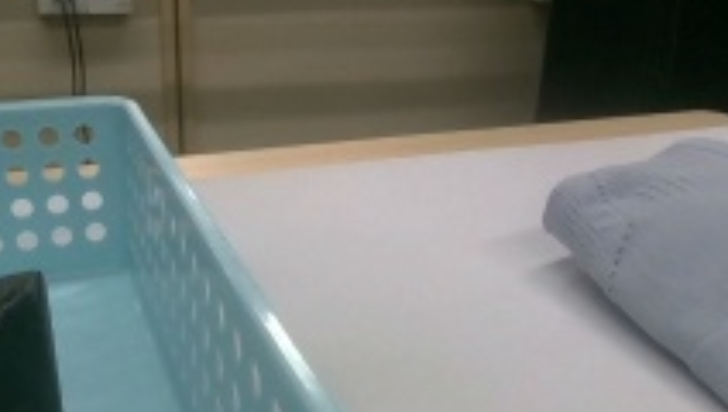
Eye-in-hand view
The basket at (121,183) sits 336 mm from the camera.
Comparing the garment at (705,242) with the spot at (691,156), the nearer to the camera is the garment at (705,242).
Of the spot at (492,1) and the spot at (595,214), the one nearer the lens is the spot at (595,214).
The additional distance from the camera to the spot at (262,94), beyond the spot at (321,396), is 1475 mm.
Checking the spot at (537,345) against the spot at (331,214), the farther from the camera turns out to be the spot at (331,214).
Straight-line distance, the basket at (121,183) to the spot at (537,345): 199 mm.
